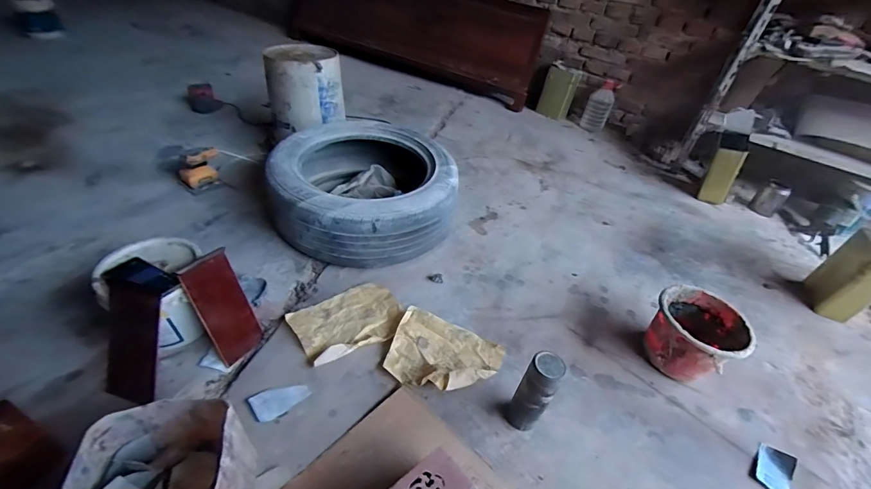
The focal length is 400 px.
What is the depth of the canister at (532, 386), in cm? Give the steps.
Edges: (555, 354), (517, 429)
Physical span: about 17.8 cm
Apparent span = sqrt((555 - 517)^2 + (429 - 354)^2) = 84 px
Depth = focal length * physical span / apparent span = 400 * 17.8 / 84 = 84.8 cm
